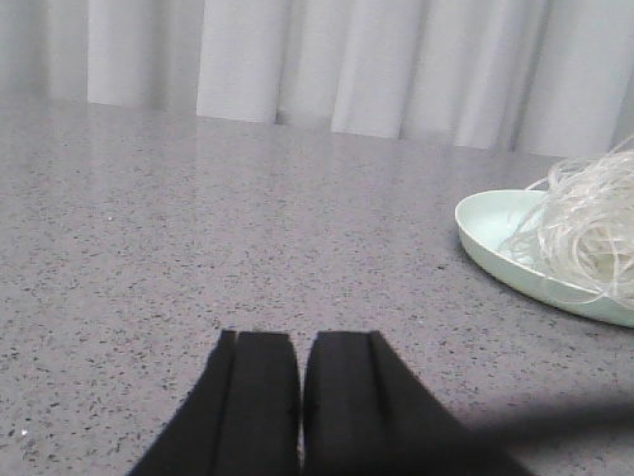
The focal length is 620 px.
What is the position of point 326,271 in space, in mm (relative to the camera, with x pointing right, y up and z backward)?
(6, -20, -373)

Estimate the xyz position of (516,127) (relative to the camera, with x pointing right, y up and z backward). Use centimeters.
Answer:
(24.0, 13.3, -75.4)

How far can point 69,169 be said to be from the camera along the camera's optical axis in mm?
491

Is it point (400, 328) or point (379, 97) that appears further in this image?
point (379, 97)

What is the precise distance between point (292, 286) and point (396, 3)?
43.0 cm

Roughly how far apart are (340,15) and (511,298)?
44.1 centimetres

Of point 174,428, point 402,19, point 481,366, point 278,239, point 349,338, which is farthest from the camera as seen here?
point 402,19

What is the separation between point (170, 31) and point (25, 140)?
0.237 m

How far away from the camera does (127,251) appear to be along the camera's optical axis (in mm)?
367

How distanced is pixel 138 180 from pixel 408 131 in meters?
0.371

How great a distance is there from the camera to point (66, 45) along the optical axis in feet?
2.349

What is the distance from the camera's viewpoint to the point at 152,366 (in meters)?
0.267

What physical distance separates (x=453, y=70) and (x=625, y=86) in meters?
0.189

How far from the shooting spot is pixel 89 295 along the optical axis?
0.316m

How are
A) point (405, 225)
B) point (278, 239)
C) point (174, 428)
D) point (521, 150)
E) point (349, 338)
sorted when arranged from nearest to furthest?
point (174, 428)
point (349, 338)
point (278, 239)
point (405, 225)
point (521, 150)

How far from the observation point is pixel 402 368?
0.100 meters

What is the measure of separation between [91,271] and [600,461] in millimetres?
260

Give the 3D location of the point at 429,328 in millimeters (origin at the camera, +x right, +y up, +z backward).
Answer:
(58, -46, -323)

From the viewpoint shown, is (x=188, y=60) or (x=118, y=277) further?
(x=188, y=60)

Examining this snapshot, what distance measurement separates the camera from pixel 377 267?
38.5 cm

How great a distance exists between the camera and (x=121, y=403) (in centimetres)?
24.4

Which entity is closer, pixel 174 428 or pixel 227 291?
pixel 174 428

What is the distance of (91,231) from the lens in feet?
1.271
